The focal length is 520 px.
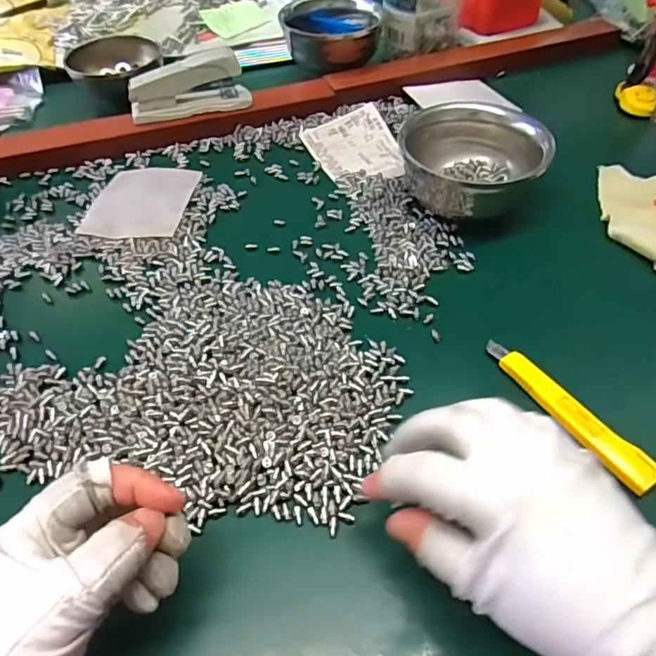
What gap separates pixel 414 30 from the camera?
62.9cm

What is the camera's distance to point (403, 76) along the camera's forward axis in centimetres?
63.1

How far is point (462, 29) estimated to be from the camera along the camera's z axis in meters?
0.660

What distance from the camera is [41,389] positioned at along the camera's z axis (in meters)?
0.356

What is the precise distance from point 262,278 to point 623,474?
28.5 centimetres

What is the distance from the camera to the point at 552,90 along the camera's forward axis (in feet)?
2.107

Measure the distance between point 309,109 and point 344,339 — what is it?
330 millimetres

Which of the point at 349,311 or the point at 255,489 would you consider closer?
the point at 255,489

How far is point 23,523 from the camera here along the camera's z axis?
0.706 ft

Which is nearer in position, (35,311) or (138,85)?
(35,311)

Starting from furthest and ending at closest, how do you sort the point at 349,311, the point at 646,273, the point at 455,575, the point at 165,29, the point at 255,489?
the point at 165,29 > the point at 646,273 > the point at 349,311 > the point at 255,489 > the point at 455,575

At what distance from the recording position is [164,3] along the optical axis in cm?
81.1

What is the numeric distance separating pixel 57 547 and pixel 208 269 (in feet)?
0.852

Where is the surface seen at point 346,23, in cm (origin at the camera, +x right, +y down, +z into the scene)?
(2.3, -38.6, 66.2)

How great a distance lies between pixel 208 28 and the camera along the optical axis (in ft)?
2.458

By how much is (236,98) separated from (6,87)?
0.319 m

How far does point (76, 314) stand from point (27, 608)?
0.845 feet

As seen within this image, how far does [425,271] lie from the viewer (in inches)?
16.76

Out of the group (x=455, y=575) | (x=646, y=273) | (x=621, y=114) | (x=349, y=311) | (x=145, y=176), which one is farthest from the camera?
(x=621, y=114)

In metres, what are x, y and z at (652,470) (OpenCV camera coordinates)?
(0.191, 0.084, 0.306)

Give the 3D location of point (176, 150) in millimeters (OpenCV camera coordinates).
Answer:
(-162, -189, 556)

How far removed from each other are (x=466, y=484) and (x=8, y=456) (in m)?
0.280
